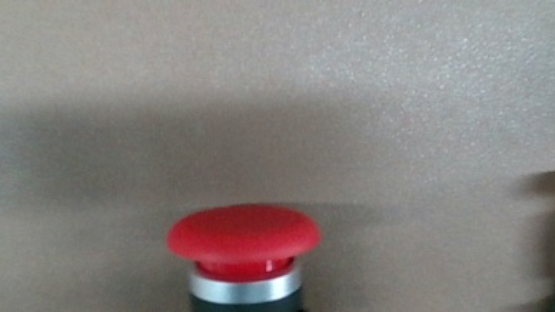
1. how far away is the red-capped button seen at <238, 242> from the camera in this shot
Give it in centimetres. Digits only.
12.9
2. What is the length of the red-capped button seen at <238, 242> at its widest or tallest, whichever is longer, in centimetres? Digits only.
3.6
